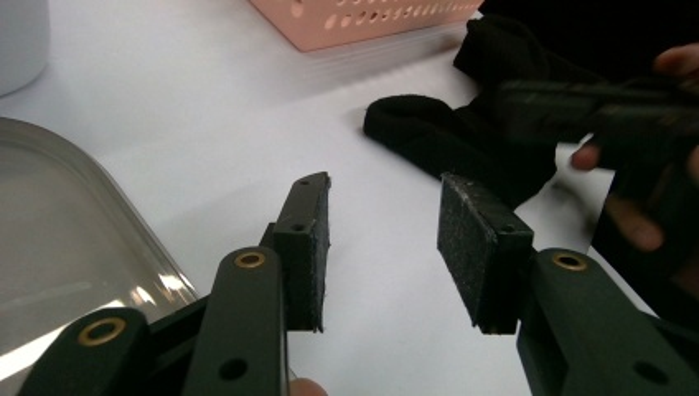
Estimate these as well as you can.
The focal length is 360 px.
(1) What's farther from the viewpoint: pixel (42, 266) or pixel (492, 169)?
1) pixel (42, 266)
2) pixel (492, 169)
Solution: 2
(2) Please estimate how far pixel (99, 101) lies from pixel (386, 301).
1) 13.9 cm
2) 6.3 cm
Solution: 1
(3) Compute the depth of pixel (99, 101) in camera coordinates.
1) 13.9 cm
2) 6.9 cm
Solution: 1
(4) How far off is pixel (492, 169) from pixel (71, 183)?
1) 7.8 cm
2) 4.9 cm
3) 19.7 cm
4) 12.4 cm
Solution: 3
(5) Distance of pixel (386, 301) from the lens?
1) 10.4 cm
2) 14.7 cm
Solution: 2
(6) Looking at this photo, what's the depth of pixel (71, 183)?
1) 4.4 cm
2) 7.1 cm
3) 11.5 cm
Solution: 3
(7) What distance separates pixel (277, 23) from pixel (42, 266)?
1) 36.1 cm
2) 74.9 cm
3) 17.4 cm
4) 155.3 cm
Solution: 3
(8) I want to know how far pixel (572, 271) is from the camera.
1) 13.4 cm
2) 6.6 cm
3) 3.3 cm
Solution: 2
